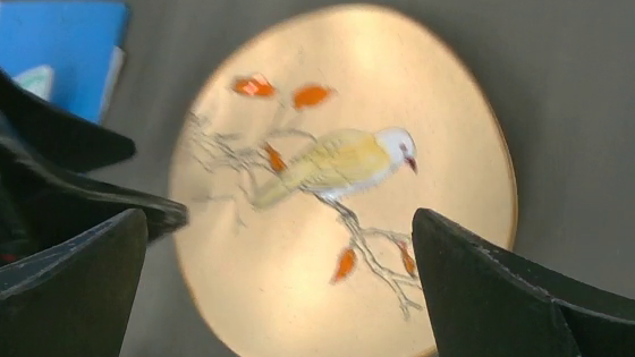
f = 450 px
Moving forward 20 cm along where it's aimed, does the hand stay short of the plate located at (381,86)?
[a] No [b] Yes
a
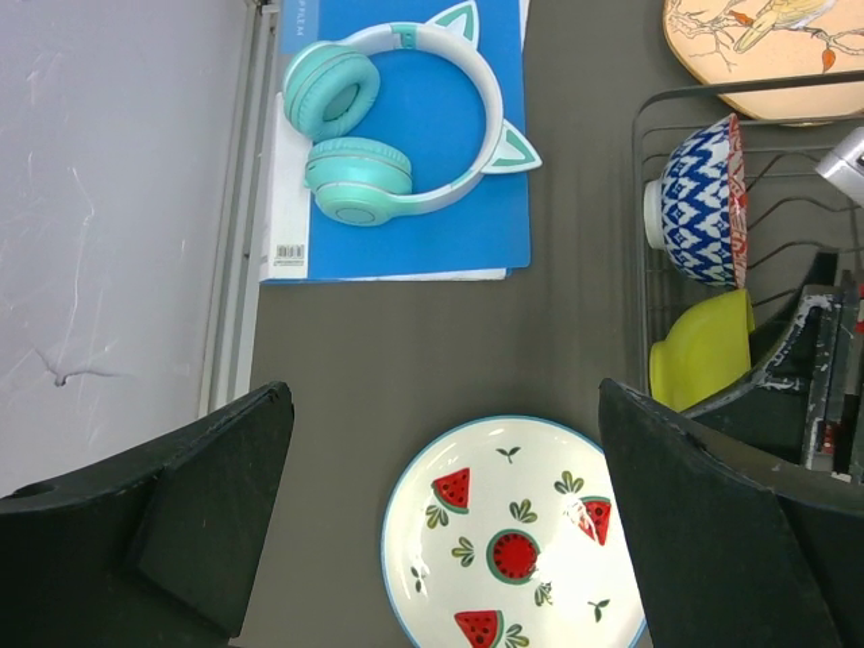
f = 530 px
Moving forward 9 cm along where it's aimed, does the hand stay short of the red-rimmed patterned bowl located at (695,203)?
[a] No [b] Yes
b
